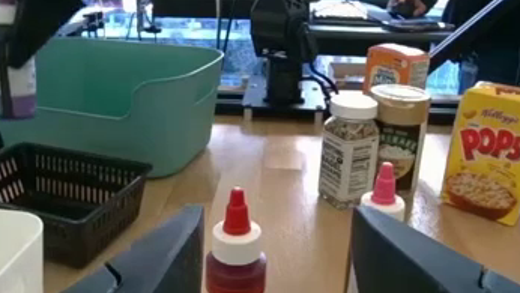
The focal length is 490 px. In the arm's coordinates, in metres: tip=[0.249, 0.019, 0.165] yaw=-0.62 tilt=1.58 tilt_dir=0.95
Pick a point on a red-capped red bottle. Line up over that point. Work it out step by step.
Red-capped red bottle: at (235, 281)
Going straight down, the gripper lands: below the image
Gap right in the image ≈ -0.004 m
Gap up in the image ≈ 0.130 m
Image right, in the arm's axes = (cos(yaw), sin(yaw)) = (cos(-0.62), sin(-0.62)) = (0.814, -0.581)
Image up, in the arm's axes = (-sin(yaw), cos(yaw)) = (0.581, 0.814)
Move = gap right · image right + gap up · image up = -0.004 · (0.814, -0.581) + 0.130 · (0.581, 0.814) = (0.072, 0.108) m
Target = tip + move = (0.249, 0.019) + (0.072, 0.108) = (0.321, 0.127) m
Distance to move = √(0.072² + 0.108²) = 0.130 m
Lined up already (within 0.02 m)? 0.130 ≥ 0.02, so no
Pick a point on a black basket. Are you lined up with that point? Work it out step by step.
Black basket: at (78, 188)
Going straight down, the gripper lands: below the image
Gap right in the image ≈ -0.157 m
Gap up in the image ≈ 0.342 m
Image right, in the arm's axes = (cos(yaw), sin(yaw)) = (cos(-0.62), sin(-0.62)) = (0.814, -0.581)
Image up, in the arm's axes = (-sin(yaw), cos(yaw)) = (0.581, 0.814)
Move = gap right · image right + gap up · image up = -0.157 · (0.814, -0.581) + 0.342 · (0.581, 0.814) = (0.071, 0.370) m
Target = tip + move = (0.249, 0.019) + (0.071, 0.370) = (0.320, 0.389) m
Distance to move = √(0.071² + 0.370²) = 0.377 m
Lined up (within 0.02 m)? 0.377 ≥ 0.02, so no
